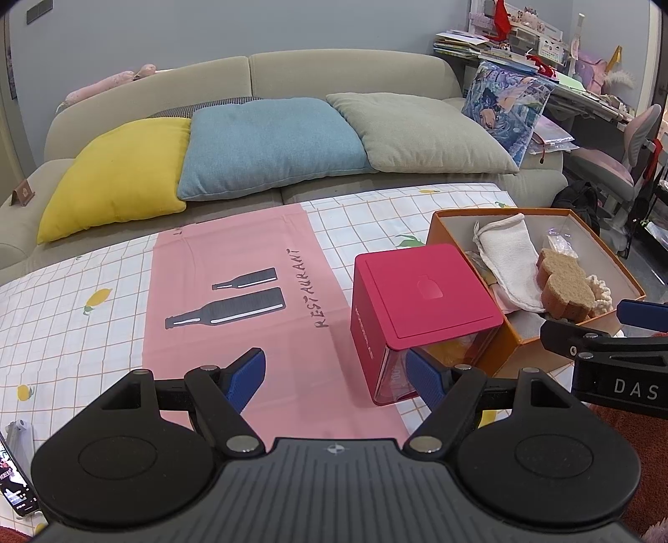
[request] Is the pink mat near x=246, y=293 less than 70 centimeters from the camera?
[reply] Yes.
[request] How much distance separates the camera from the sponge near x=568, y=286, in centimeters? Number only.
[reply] 32
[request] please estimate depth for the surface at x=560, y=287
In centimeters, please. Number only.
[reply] 32
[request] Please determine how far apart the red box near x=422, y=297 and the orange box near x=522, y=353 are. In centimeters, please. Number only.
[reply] 12
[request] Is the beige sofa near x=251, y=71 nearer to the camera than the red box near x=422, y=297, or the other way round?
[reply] red box
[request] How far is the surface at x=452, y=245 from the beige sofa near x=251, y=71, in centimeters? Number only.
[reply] 114
